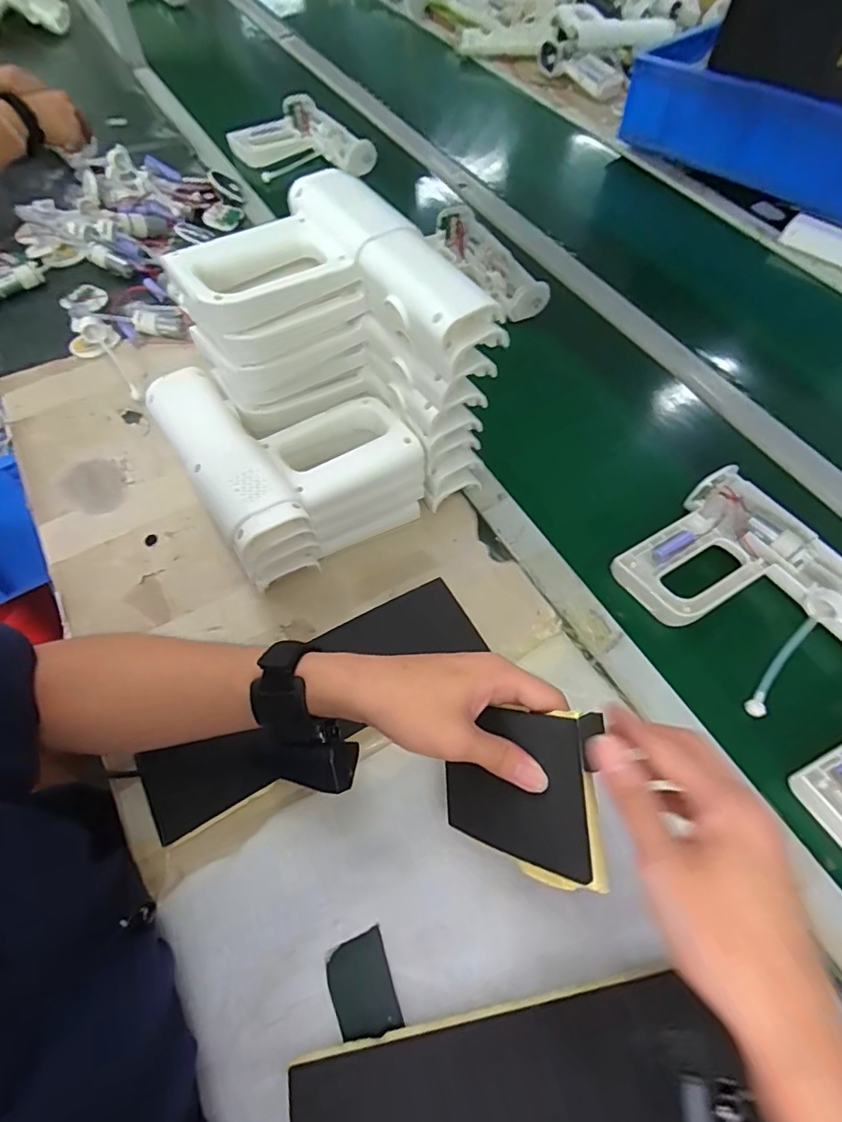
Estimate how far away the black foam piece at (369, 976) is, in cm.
35.1
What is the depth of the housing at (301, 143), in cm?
87.7
